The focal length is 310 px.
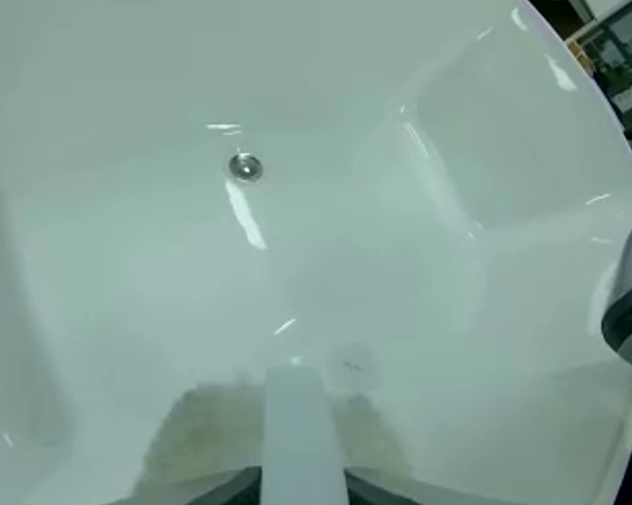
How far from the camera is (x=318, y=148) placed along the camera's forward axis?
686 mm

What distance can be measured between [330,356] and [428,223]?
424mm

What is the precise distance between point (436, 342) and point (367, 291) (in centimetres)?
20.4

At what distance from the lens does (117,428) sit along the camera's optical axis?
330 millimetres

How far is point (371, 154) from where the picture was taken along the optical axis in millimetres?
753

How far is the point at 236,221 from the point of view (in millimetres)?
539

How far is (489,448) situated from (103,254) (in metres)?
0.87

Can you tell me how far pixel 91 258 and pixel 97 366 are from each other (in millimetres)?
166

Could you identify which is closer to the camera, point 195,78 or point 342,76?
point 195,78

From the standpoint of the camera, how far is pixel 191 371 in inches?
16.09

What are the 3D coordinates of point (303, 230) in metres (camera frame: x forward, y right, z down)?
(0.592, -0.023, -0.043)

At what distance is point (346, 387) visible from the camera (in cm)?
50.6

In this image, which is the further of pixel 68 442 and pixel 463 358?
pixel 463 358

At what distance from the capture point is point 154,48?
402 millimetres

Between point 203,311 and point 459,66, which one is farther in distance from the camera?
point 459,66

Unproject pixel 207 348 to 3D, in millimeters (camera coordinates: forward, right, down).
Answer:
(433, -165, 143)

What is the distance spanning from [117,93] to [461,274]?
0.79 metres

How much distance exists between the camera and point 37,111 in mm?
348

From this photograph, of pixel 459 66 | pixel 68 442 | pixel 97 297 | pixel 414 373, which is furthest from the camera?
pixel 459 66

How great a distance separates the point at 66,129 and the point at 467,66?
927mm

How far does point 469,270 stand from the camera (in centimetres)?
75.3

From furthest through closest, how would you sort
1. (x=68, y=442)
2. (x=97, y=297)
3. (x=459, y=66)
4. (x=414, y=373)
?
(x=459, y=66), (x=414, y=373), (x=97, y=297), (x=68, y=442)

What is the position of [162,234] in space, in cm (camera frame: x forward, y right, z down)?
(47.2, -24.6, -3.7)
